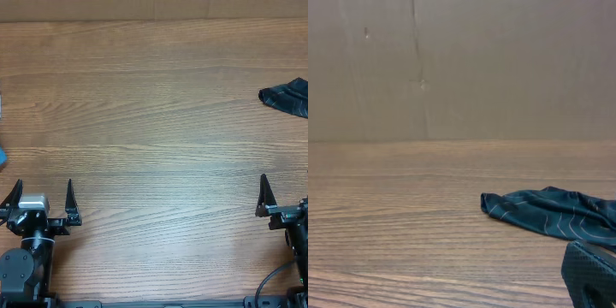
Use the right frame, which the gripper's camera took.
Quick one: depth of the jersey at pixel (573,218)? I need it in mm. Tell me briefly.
373 millimeters.
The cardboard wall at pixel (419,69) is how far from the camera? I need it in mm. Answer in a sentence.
I'd say 566 millimeters.
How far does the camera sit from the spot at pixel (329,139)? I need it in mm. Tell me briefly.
649 millimeters.
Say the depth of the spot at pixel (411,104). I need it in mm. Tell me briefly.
About 601 millimeters.
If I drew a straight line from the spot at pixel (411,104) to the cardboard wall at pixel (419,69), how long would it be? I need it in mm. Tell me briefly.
Estimated: 79 millimeters.
